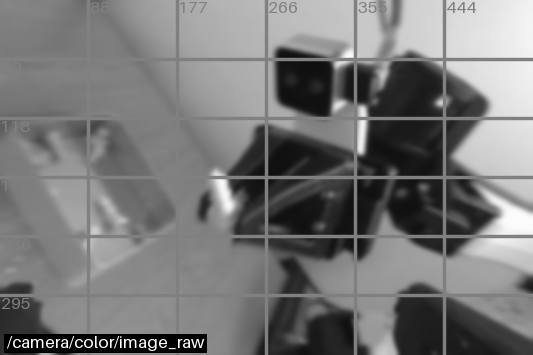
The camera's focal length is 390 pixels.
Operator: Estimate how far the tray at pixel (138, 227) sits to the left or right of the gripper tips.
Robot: left by 10.3 cm
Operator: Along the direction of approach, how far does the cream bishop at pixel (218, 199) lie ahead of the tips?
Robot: 9.7 cm
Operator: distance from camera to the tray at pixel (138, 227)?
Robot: 50.6 cm
